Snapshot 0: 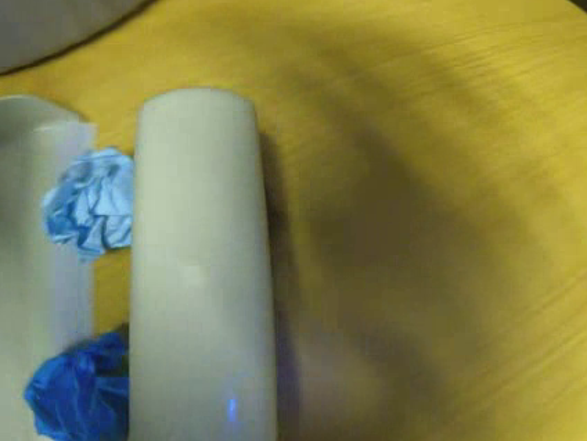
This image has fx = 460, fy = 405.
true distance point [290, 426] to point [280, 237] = 3 in
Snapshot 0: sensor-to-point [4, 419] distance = 5 in
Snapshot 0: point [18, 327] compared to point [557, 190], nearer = Point [18, 327]
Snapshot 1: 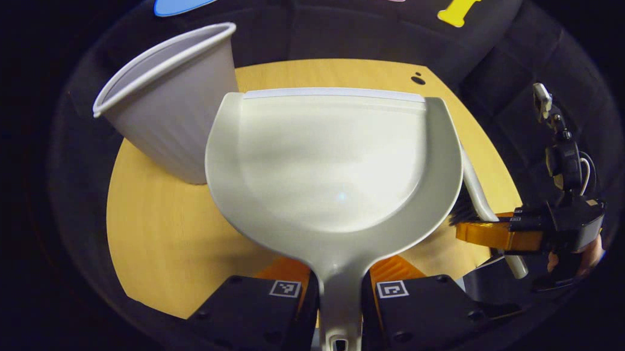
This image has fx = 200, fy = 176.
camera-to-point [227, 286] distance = 3 in
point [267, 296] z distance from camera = 3 in
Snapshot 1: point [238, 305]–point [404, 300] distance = 3 in
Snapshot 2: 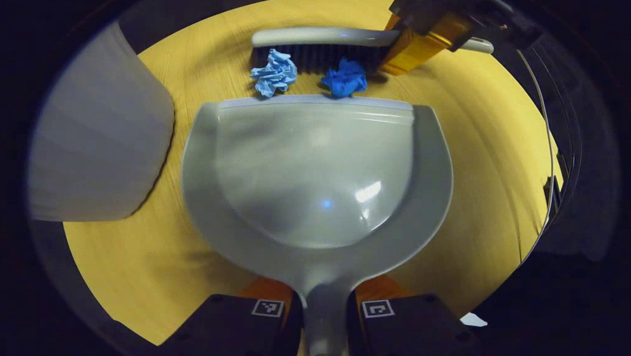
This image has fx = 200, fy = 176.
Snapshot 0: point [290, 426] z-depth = 5 in
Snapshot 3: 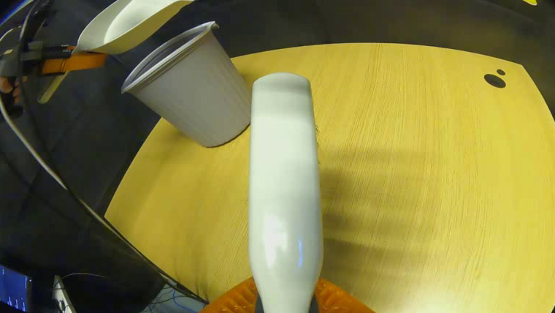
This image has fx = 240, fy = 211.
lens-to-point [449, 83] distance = 15 in
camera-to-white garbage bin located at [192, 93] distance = 15 in
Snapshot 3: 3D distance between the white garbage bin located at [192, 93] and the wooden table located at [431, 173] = 17 in
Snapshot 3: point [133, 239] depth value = 18 in
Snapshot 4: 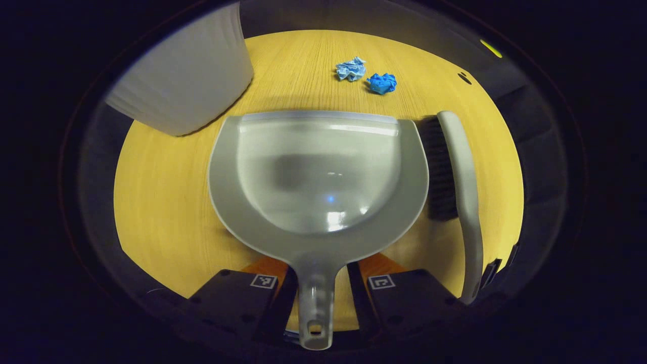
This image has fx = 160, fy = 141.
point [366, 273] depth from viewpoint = 3 in
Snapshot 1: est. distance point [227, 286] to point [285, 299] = 1 in
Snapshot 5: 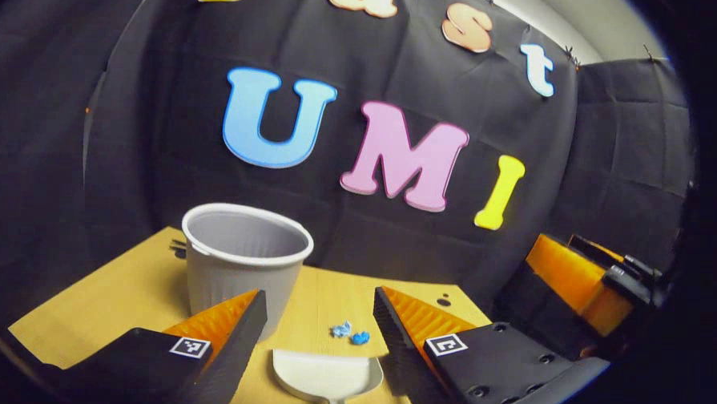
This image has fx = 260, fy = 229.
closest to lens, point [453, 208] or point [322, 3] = Point [322, 3]
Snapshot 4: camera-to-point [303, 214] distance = 6 in
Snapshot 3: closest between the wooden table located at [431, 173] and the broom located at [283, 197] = The broom
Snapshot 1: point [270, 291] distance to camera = 3 in
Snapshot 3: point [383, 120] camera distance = 16 in
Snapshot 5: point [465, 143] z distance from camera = 25 in
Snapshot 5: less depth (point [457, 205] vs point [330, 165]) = Point [330, 165]
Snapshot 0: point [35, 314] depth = 6 in
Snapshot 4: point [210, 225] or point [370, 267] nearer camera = Point [370, 267]
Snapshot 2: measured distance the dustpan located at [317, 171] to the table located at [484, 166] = 6 in
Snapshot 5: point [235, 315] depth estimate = 4 in
